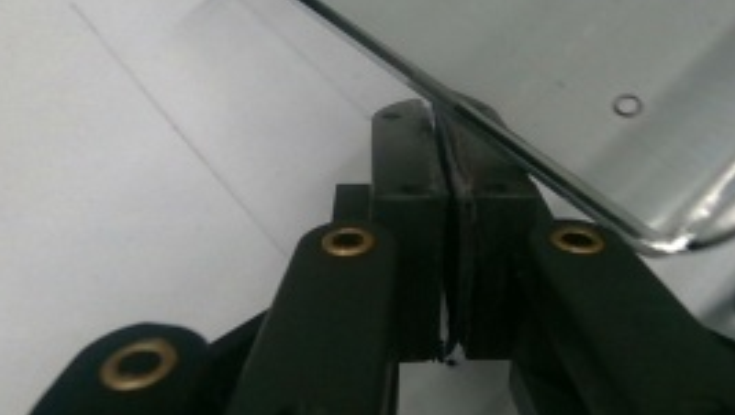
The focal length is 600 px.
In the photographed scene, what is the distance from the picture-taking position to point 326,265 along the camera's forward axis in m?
0.07

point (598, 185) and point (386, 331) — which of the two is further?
point (598, 185)

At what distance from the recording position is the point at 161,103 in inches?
5.22

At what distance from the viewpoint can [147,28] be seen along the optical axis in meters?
0.14

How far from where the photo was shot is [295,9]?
0.442 ft

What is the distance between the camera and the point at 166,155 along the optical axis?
0.13 m

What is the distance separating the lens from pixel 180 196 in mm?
122

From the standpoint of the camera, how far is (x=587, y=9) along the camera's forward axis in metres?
0.12

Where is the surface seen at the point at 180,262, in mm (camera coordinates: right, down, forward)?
(-36, 10, 117)

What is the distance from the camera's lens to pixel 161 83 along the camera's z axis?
135 millimetres

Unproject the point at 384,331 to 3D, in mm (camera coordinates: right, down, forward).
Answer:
(2, 13, 64)

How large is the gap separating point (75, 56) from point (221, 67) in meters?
0.04

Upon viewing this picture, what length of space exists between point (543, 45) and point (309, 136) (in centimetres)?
5.0

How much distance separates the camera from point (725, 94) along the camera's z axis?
0.343 feet

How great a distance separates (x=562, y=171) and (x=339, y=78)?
1.99 inches

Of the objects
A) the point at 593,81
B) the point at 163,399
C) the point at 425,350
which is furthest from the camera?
the point at 593,81

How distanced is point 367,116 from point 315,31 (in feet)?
0.09

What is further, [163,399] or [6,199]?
[6,199]

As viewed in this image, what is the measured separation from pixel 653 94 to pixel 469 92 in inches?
1.35

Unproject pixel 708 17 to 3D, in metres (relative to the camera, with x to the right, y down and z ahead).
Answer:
(0.066, -0.037, 0.111)

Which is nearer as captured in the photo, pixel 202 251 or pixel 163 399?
pixel 163 399

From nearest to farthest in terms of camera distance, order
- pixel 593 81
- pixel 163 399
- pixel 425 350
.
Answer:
pixel 163 399, pixel 425 350, pixel 593 81
